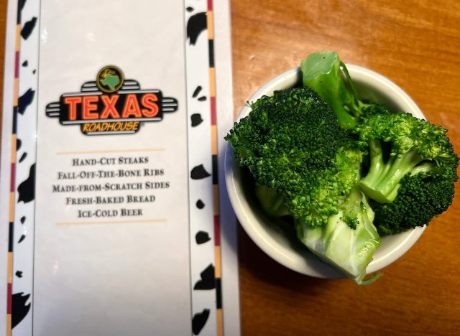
1. Depth of the bowl rim at 263,235 from the viewer?
1) 475 millimetres
2) 819 millimetres
3) 275 millimetres
4) 1411 millimetres
3)
2. depth from camera for the green vegetable at 298,152
1) 256 millimetres
2) 542 millimetres
3) 176 millimetres
4) 373 millimetres
1)
3. please estimate depth for the steamed broccoli at 337,159
1) 405 millimetres
2) 112 millimetres
3) 172 millimetres
4) 264 millimetres
4)
4. I want to know how far the white ceramic bowl at 285,234 is from the camera.
1) 158 millimetres
2) 988 millimetres
3) 536 millimetres
4) 291 millimetres
4)
